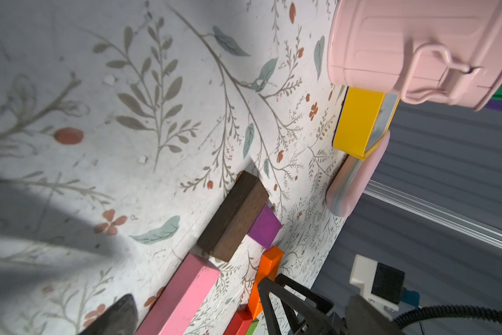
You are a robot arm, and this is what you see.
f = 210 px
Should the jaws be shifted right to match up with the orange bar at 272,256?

yes

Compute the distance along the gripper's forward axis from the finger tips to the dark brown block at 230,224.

roughly 0.055 meters

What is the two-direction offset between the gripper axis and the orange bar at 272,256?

0.035 meters to the right, 0.095 meters down

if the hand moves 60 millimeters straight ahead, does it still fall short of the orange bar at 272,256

yes

